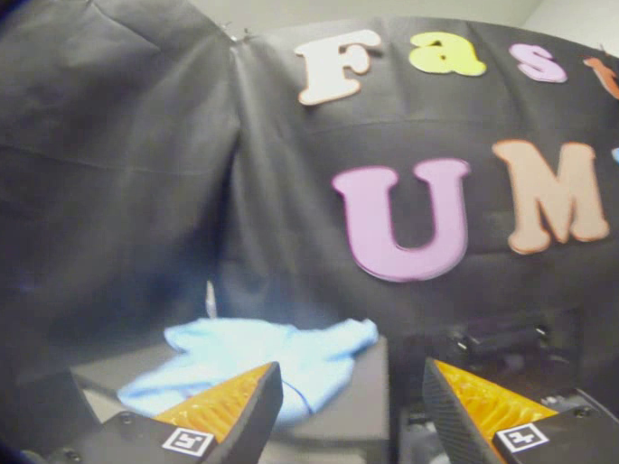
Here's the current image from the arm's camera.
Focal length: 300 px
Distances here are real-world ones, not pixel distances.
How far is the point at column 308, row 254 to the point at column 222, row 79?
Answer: 632 millimetres
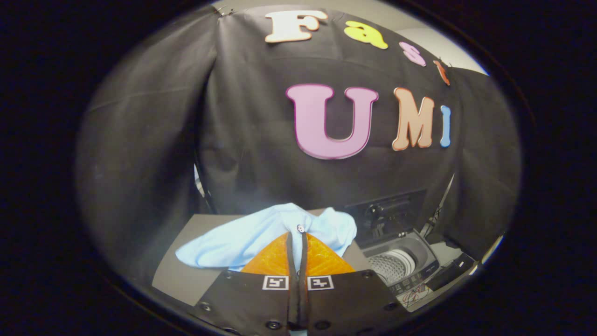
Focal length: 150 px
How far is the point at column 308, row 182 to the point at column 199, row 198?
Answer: 397 millimetres
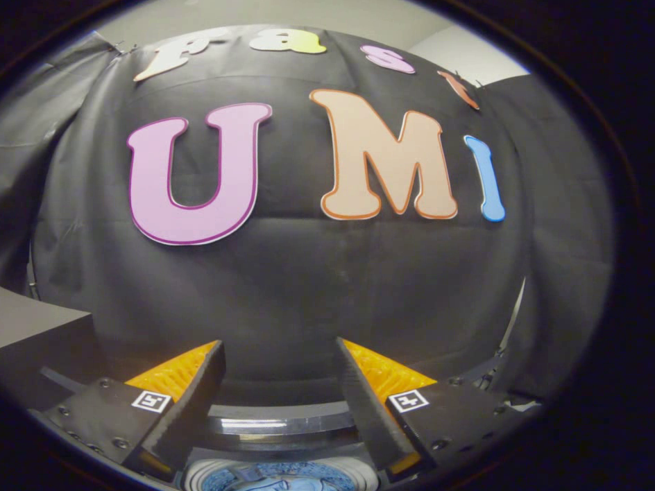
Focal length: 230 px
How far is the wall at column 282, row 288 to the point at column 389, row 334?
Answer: 235 millimetres
